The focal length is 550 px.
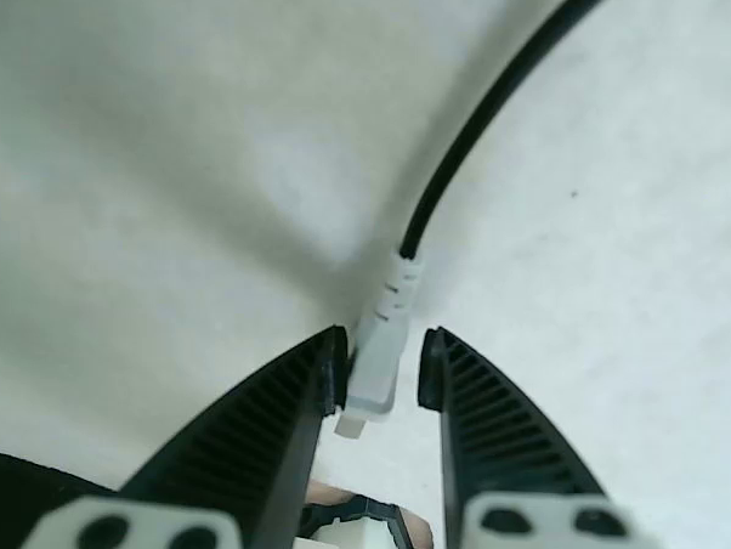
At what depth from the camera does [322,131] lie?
0.10 meters

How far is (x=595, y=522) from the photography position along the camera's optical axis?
2.90 inches

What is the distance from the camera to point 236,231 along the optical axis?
0.389ft

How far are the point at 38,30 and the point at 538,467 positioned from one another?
0.11 metres

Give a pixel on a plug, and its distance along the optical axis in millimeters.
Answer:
(373, 377), 125 millimeters

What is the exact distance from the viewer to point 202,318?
0.14 meters

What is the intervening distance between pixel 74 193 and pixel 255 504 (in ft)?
0.25

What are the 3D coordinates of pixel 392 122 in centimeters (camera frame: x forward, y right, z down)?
(9.5, 0.5, -2.6)

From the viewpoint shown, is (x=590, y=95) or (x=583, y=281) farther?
(x=583, y=281)

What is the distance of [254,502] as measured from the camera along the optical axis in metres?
0.08

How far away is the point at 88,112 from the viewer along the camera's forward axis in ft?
0.34

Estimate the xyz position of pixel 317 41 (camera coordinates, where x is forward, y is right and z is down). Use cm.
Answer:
(8.7, -0.8, -3.7)

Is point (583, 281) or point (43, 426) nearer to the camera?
point (583, 281)

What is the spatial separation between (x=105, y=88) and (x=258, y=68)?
2.9cm

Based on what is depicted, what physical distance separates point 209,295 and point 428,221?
6.0cm

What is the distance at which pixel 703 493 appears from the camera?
0.558ft

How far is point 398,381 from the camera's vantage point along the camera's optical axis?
150 millimetres

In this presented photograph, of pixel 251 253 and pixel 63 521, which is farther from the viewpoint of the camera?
pixel 251 253
